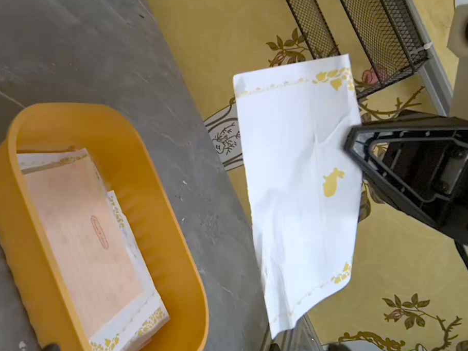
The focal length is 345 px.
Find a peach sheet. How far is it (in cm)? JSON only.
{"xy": [88, 242], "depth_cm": 32.0}
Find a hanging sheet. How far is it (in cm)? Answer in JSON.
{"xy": [297, 189], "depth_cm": 19.5}
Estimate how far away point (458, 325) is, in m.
0.669
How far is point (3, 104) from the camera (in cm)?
32.3
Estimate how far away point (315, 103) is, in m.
0.194
